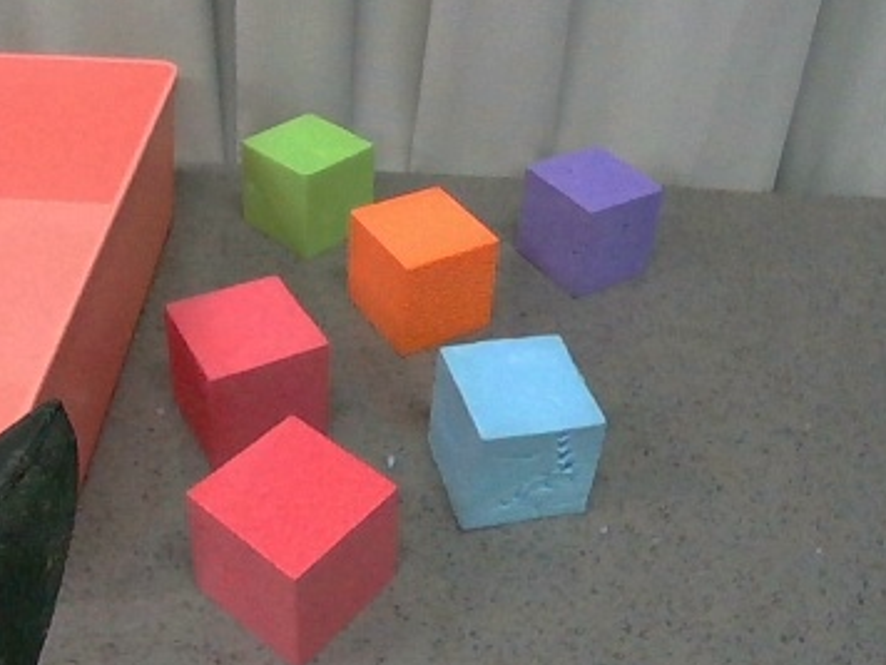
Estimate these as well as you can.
- the marked blue block offset from fingertips along pointing direction: 25 cm
- distance from camera to the red cube: 37 cm
- L/R offset from the jaws to the red cube: Left by 5 cm
- TCP lateral offset to the marked blue block: Right by 4 cm
